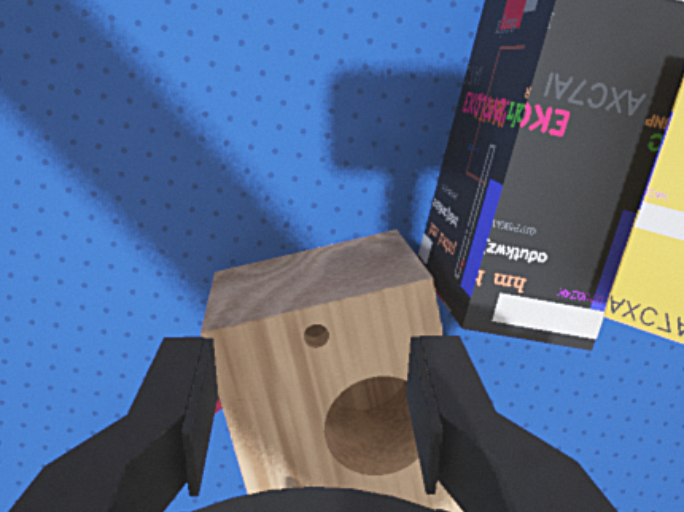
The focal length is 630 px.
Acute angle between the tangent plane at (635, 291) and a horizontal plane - 35 deg
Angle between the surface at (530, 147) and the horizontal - 0 deg
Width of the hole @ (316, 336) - 0.9 cm
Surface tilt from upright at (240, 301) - 0 deg
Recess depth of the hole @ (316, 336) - 0.9 cm
